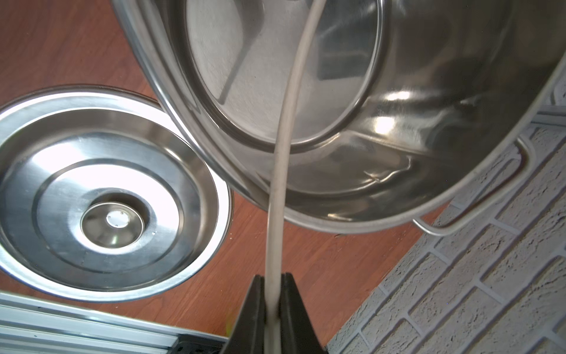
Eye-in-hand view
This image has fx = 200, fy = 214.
### Tell me the distance between the camera and pixel (x=173, y=302). In cm, please. Reply in plain English.
I'd say 31.0cm.

### Tell me the distance between the camera and pixel (x=315, y=133). In cm, please. Reply in plain English.
I'd say 27.3cm.

### Tell me the distance between the camera and pixel (x=119, y=160). In cm, please. Reply in plain English.
I'd say 21.0cm.

